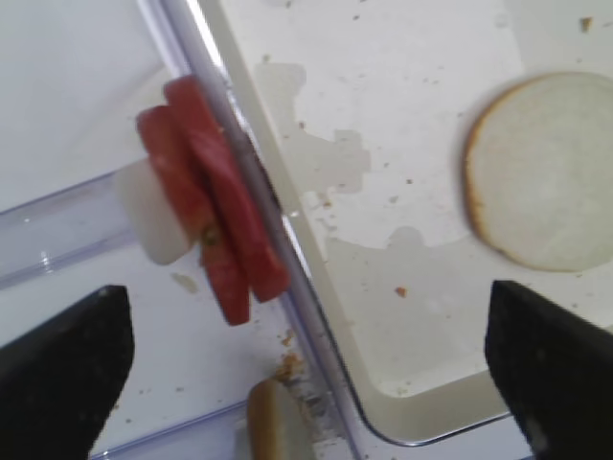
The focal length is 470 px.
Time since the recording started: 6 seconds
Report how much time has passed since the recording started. 6 seconds
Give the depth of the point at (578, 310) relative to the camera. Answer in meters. Approx. 0.252 m.
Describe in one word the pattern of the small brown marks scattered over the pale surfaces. Speckled
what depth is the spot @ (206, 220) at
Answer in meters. Approx. 0.172 m.
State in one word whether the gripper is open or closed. Open
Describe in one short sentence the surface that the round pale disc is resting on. It rests on a pale, stained surface with a raised rim.
